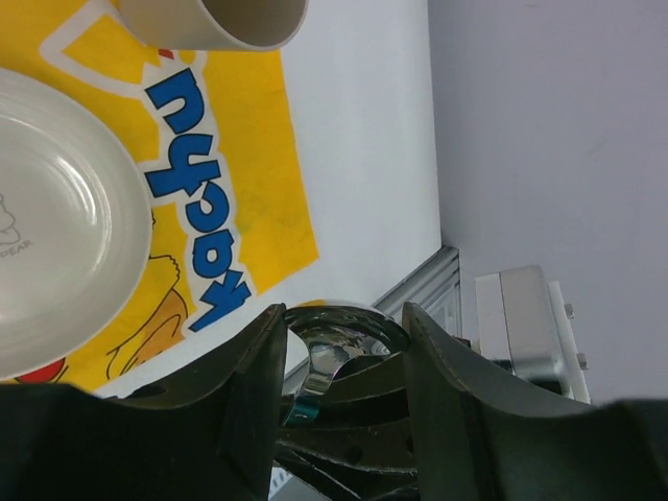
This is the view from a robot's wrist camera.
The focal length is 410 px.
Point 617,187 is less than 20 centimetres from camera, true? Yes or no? no
